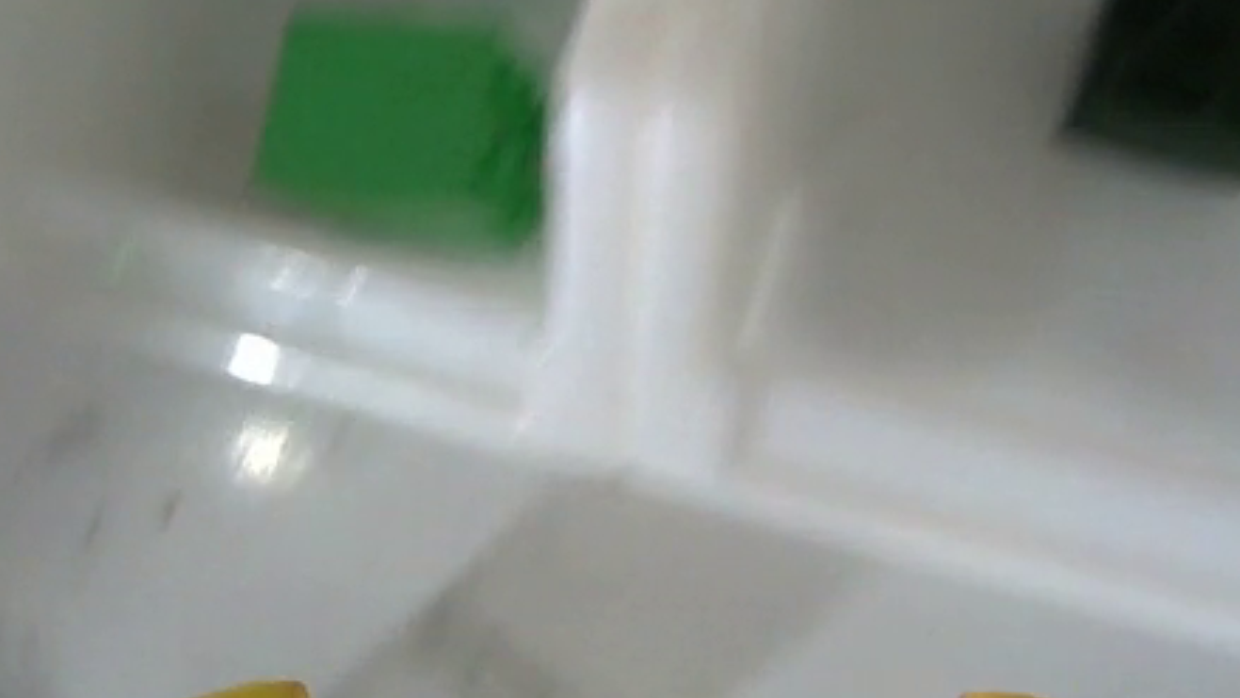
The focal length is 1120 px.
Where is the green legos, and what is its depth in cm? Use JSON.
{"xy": [402, 125], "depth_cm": 18.0}
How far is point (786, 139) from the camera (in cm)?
20.3
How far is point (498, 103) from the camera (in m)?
0.181
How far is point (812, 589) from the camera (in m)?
0.187
